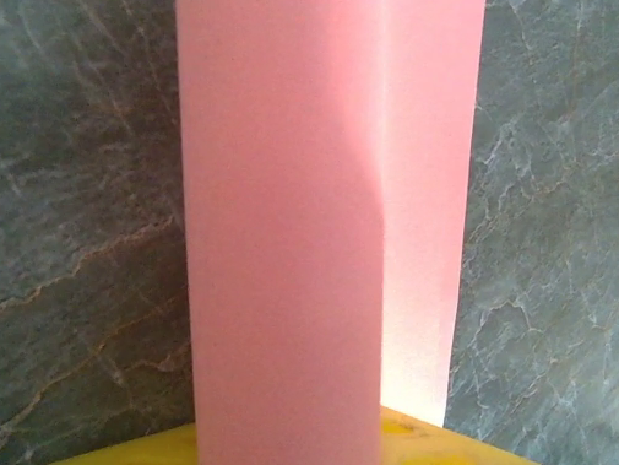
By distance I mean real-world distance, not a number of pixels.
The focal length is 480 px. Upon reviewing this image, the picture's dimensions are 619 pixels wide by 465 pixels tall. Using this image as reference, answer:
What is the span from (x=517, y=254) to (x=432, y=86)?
0.212 ft

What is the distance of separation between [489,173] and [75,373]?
103 millimetres

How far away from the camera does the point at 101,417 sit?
0.07m

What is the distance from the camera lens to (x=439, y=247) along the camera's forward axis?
101 millimetres

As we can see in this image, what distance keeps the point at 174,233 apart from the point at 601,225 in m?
0.14

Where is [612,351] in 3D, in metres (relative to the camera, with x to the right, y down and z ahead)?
(0.111, 0.044, 0.182)

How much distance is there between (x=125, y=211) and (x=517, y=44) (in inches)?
4.07

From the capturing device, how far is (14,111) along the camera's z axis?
0.204 ft

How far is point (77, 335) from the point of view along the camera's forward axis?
71mm

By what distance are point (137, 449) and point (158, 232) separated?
33 mm

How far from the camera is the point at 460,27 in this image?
10.6 cm

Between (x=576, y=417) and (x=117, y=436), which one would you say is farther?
(x=576, y=417)

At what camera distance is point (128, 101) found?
71 millimetres

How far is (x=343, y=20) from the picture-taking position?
42 mm

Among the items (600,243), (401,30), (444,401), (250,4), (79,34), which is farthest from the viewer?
(600,243)

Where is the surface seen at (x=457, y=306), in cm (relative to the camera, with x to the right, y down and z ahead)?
(3.8, 1.9, 12.4)

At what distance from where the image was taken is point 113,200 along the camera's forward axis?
0.07 m

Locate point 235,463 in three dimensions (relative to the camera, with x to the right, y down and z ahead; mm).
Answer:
(-7, 22, 46)

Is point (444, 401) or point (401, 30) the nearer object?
point (401, 30)

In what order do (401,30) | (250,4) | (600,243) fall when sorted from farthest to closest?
(600,243) > (401,30) > (250,4)

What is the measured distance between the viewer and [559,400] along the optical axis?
16.4 centimetres

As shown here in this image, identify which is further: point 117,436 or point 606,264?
point 606,264

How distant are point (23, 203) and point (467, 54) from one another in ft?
0.31
